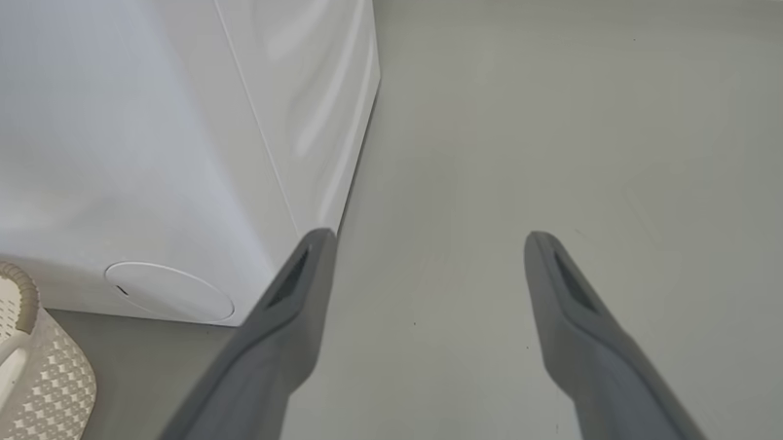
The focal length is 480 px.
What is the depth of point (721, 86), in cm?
65.8
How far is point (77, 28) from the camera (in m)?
0.206
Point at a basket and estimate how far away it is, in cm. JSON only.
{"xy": [55, 390], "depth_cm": 35.0}
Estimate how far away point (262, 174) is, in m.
0.319
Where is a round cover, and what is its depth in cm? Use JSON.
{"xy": [166, 290], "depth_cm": 39.0}
